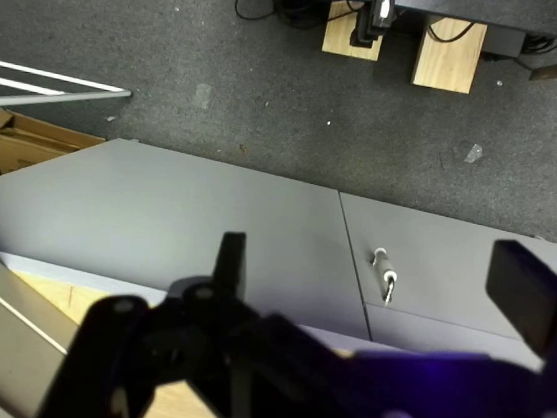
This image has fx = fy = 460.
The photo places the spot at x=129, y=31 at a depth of 1.158 m.
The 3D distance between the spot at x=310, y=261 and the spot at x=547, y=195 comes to 0.844 m.
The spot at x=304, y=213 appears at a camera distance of 0.865 m.
